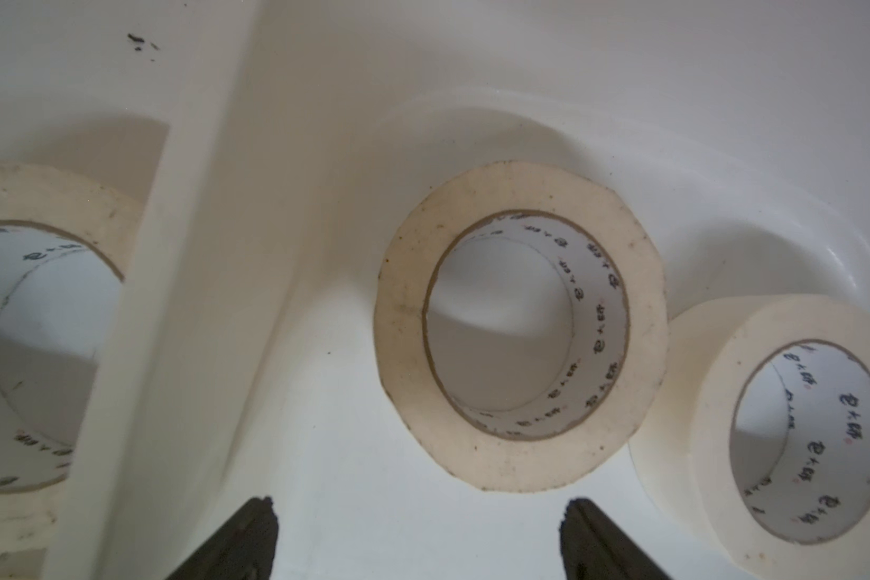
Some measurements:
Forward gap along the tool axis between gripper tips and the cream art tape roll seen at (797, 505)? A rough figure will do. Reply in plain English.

Only counting the approach direction, the cream art tape roll seen at (797, 505) is forward of the fingertip plane by 2 inches.

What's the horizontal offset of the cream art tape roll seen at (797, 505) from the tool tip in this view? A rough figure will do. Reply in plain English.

The side offset from the fingertips to the cream art tape roll seen at (797, 505) works out to 7 inches right.

